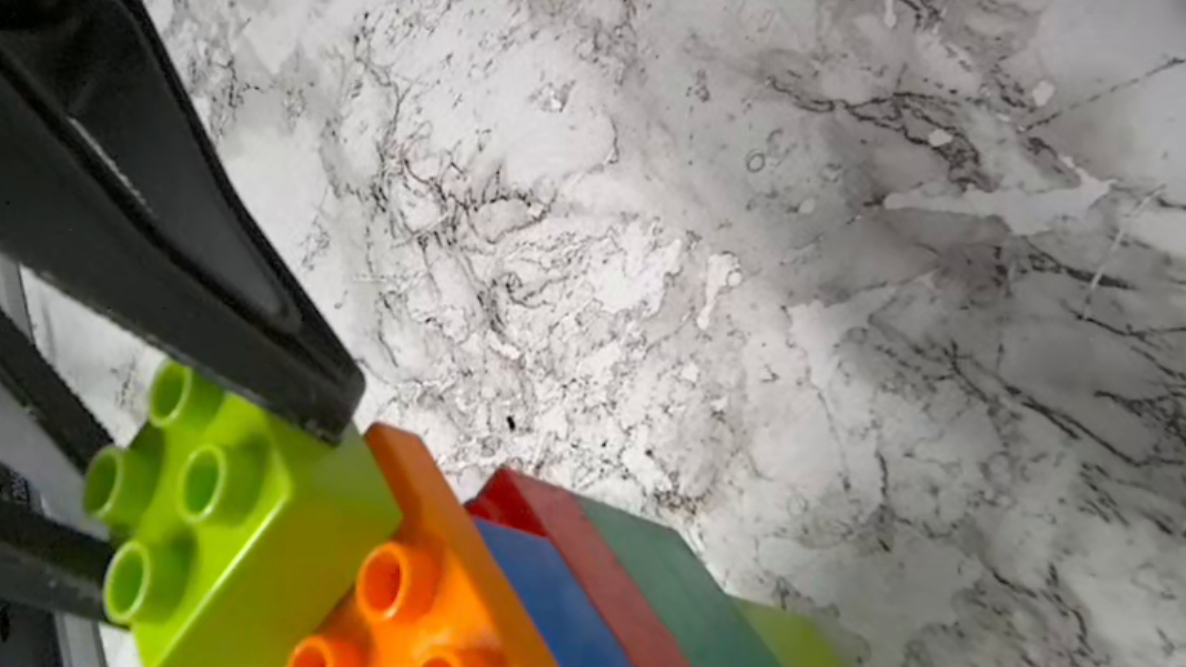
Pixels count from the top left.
If I tell a helper to swap the lime square brick at pixel (248, 517) with the orange brick at pixel (432, 632), in which direction would they carry the orange brick at pixel (432, 632) across the image, right or left? -> left
Would the centre of the photo get closer to the lime square brick at pixel (248, 517) if the lime square brick at pixel (248, 517) were nudged slightly rightward? -> yes
